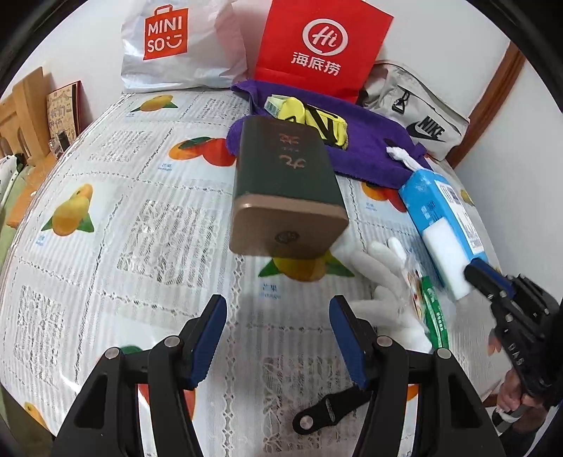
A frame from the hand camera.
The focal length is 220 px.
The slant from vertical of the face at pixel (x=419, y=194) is 5°.
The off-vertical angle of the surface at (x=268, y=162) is 87°.
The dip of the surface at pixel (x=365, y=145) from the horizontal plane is 2°.
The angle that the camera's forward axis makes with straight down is 38°.
